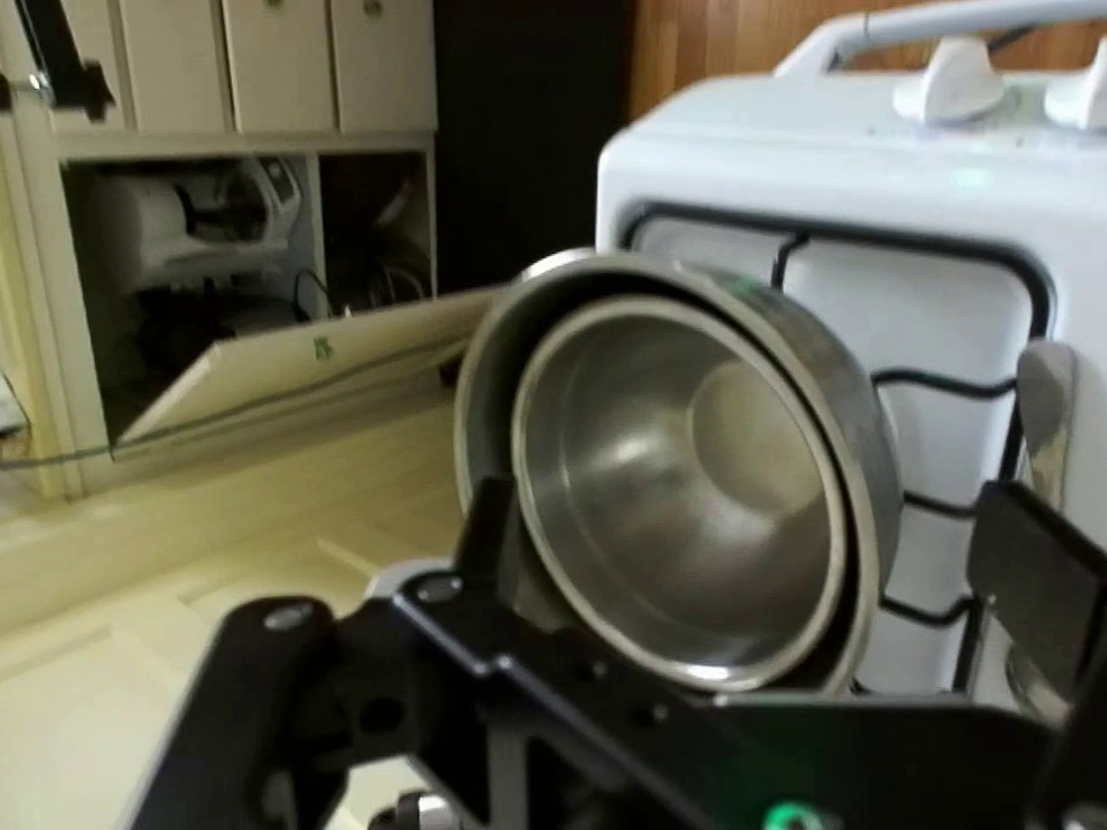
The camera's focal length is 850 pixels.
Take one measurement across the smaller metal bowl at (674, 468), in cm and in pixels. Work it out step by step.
Actual size ≈ 18.0 cm
Edges: (553, 328), (804, 656)
Size in the image = √((804 - 553)² + (656 - 328)²) = 413 px
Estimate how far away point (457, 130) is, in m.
1.859
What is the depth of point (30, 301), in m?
1.299
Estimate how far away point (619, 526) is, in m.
0.425
